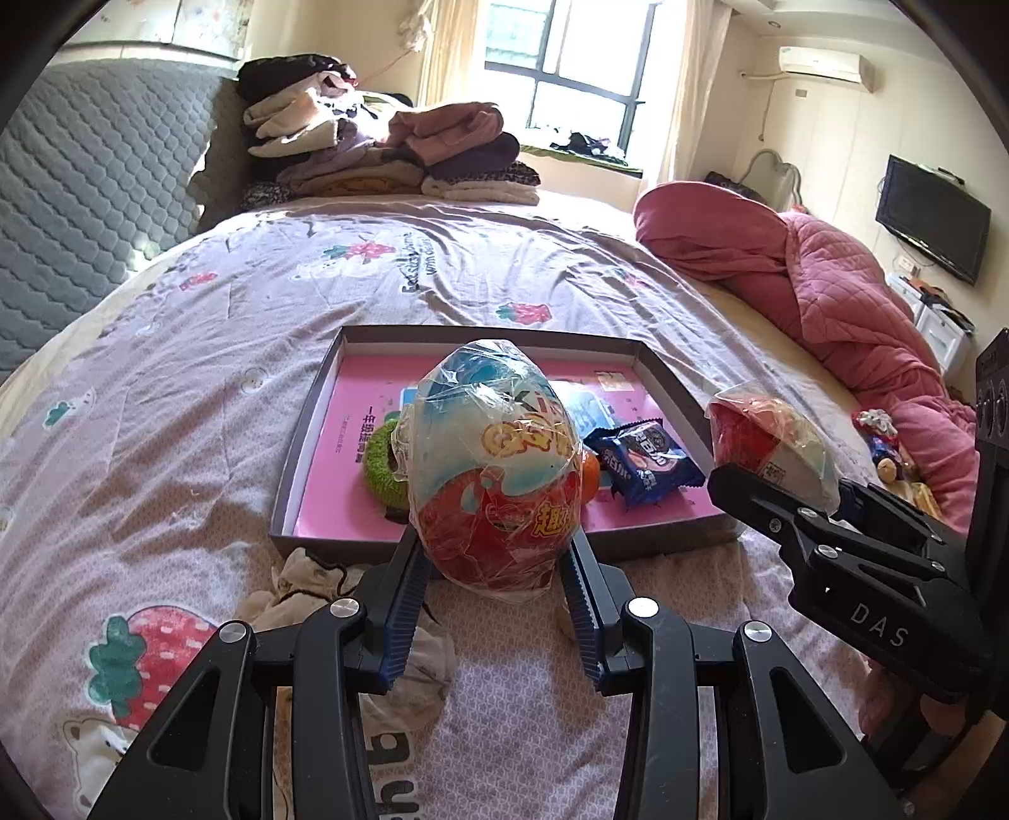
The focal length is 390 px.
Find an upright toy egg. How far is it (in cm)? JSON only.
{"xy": [495, 467], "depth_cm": 8.5}
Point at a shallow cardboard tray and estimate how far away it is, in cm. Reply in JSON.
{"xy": [316, 404], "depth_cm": 25.3}
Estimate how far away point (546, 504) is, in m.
0.09
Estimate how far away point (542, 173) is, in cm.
234.5
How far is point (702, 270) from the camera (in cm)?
73.5
